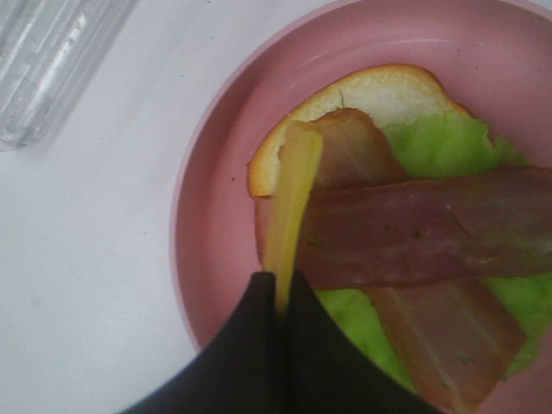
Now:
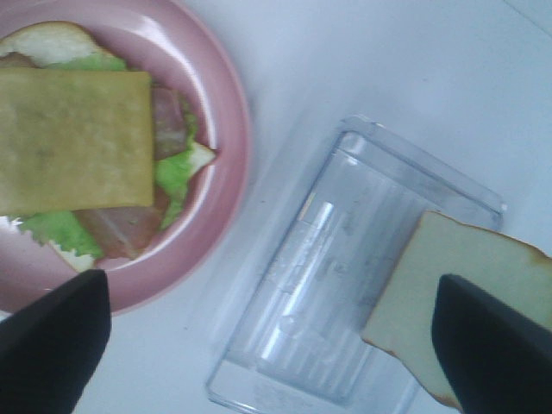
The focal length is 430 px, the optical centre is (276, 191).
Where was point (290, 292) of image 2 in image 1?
out of view
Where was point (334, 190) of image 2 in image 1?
out of view
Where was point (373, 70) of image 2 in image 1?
out of view
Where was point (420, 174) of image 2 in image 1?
out of view
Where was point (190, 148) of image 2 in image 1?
out of view
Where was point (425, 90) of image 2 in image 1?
out of view
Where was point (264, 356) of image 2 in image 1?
out of view
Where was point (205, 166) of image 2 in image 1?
out of view
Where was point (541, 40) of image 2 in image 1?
out of view
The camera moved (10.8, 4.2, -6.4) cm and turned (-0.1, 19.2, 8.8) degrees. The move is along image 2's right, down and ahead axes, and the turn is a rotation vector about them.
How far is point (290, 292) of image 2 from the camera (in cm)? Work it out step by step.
Match in image 1: out of view, so can't triangulate
Estimated depth ≈ 31.4 cm
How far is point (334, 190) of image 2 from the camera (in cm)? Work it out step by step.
Match in image 1: out of view, so can't triangulate
Estimated depth ≈ 31.4 cm
